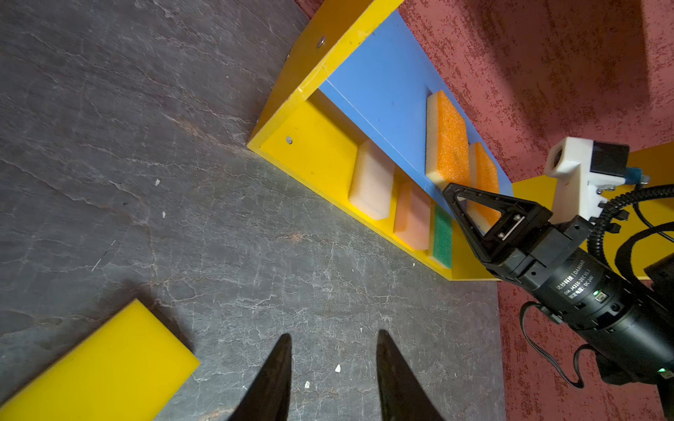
If this photo were mirrored side-to-side, on which side of centre would the yellow sponge at [118, 378] be: right or left? right
If this photo is mirrored horizontally, which side of the yellow sponge at [118, 378] will the green sponge at [438, 252] be on, left or right? left
If you pan a magnifier downward starting at the photo's top edge, which of the yellow sponge at [118, 378] or the green sponge at [438, 252] does it pass over first? the green sponge
To get the yellow sponge at [118, 378] sharp after focusing on the green sponge at [438, 252], would the focus have to move closer in? yes
Counting everything to the gripper's left as seen by the camera, is the green sponge at [438, 252] one of the things counted? no
